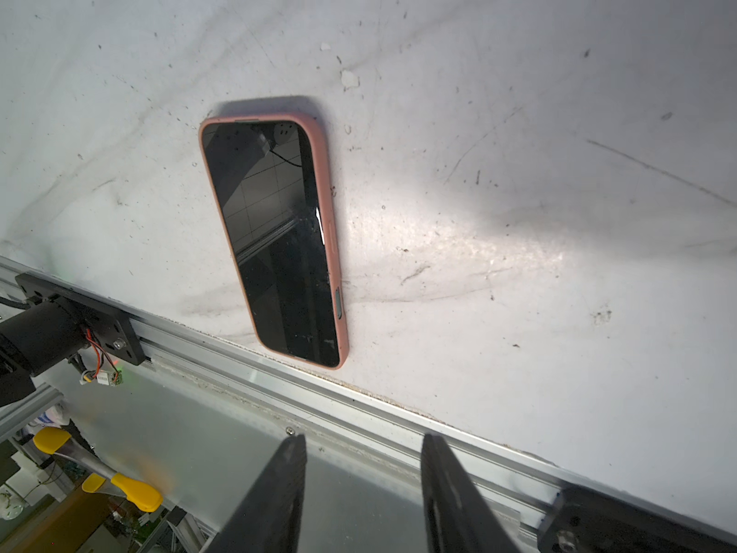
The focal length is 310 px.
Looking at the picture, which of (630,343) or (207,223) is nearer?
(630,343)

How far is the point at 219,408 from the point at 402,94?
33.0 cm

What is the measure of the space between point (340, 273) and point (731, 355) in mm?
173

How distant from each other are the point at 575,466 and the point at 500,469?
4.4cm

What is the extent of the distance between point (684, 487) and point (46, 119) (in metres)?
0.453

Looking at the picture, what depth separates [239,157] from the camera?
0.160m

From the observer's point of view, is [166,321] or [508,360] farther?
[166,321]

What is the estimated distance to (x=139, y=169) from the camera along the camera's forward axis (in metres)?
0.209

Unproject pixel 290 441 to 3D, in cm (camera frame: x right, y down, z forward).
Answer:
(-2.2, 4.3, 8.5)

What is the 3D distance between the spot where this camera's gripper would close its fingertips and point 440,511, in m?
0.027

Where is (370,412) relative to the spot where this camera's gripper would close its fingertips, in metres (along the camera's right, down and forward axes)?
(0.002, 0.043, 0.135)

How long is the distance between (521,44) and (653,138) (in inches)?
2.09

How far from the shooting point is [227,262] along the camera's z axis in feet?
0.716

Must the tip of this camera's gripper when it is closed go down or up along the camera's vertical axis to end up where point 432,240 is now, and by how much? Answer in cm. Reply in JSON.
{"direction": "up", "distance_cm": 6.7}

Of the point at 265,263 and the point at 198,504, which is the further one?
the point at 198,504

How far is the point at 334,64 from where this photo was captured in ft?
0.434

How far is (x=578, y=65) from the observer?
10.4 centimetres

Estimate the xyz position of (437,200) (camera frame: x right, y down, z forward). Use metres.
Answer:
(0.031, -0.032, 0.141)

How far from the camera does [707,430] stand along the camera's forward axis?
141 millimetres

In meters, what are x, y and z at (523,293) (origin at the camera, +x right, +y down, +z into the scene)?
(0.072, 0.008, 0.146)

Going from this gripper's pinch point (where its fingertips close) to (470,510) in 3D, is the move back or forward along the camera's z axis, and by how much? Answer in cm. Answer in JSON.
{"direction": "back", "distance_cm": 2.7}

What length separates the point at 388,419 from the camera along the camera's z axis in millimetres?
226

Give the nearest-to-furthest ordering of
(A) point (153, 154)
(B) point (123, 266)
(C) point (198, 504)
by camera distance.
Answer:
(A) point (153, 154), (B) point (123, 266), (C) point (198, 504)

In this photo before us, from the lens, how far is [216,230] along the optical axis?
0.680 ft

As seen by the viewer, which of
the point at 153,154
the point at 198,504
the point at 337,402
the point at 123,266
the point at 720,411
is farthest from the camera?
the point at 198,504

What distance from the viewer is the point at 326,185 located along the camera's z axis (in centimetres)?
15.3

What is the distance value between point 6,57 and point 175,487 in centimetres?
59.4
